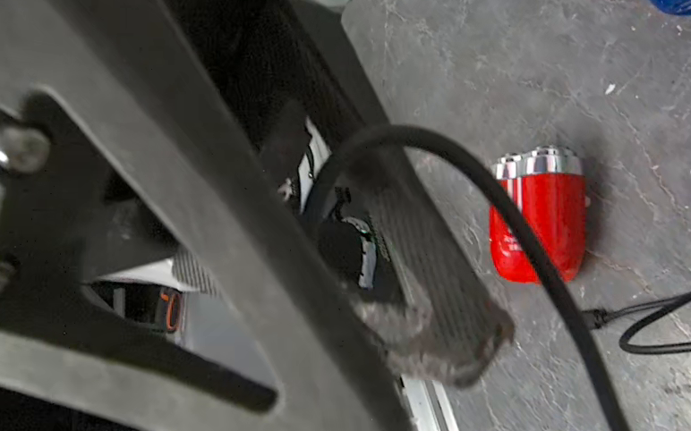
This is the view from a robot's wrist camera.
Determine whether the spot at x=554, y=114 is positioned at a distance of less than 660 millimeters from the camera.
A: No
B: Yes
B
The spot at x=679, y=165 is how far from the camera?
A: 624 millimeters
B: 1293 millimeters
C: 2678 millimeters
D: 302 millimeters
D
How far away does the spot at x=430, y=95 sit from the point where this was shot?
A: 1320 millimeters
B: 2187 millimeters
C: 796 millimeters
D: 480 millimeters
D
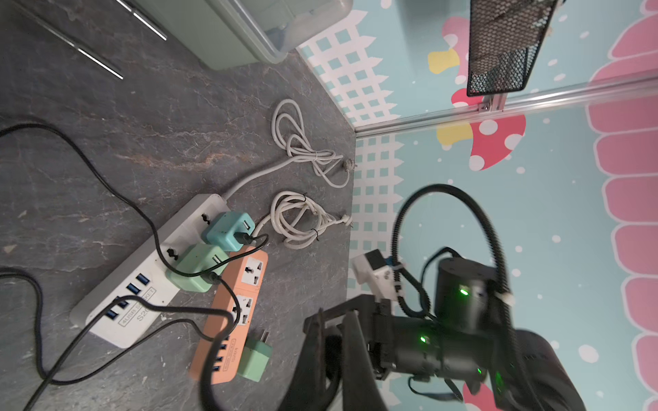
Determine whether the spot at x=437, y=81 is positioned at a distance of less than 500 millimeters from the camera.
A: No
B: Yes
A
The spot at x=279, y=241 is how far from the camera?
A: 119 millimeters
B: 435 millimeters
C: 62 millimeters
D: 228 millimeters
B
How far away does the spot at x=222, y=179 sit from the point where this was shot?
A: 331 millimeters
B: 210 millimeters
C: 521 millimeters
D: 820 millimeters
A
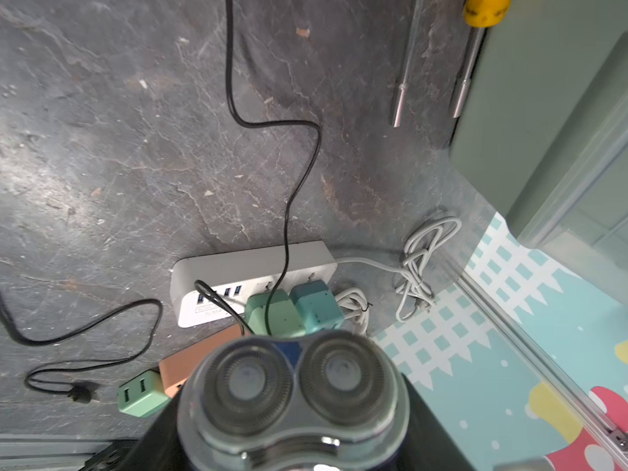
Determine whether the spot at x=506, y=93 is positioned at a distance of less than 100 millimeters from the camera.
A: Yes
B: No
B
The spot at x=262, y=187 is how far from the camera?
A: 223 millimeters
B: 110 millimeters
A
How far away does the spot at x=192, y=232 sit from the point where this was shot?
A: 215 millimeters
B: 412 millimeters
A
